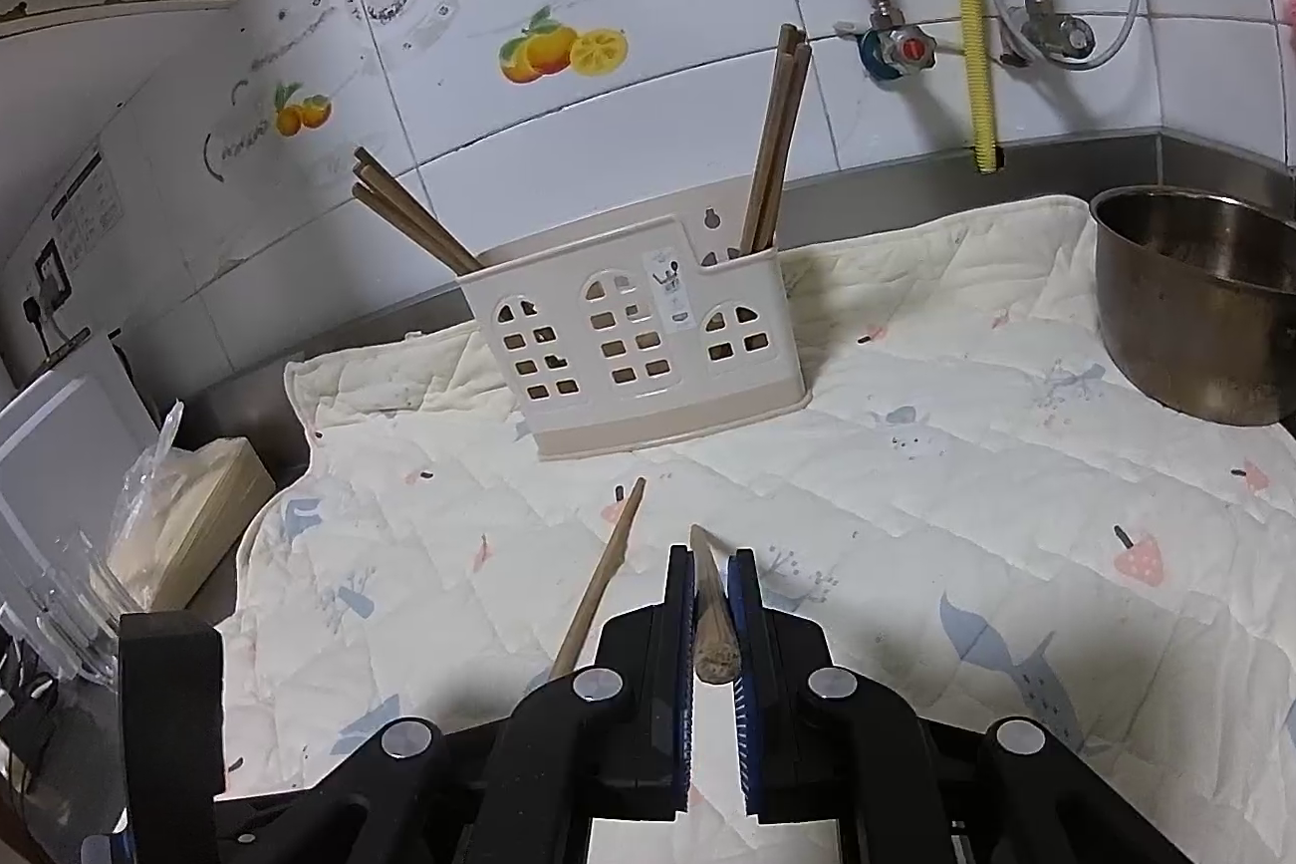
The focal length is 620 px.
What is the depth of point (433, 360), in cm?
48.2
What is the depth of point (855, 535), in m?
0.284
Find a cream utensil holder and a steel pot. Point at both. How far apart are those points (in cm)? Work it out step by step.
Cream utensil holder: at (646, 353), depth ~ 37.1 cm
Steel pot: at (1223, 303), depth ~ 21.6 cm
Gap in the image plane ~ 29.0 cm
Depth gap = 37.1 - 21.6 = 15.5 cm
Straight-line distance = sqrt(gap in the image plane**2 + depth gap**2) = sqrt(29.0**2 + 15.5**2) = 32.9 cm
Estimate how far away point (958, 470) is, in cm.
29.9
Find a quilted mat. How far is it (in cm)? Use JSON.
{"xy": [1004, 533], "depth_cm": 25.4}
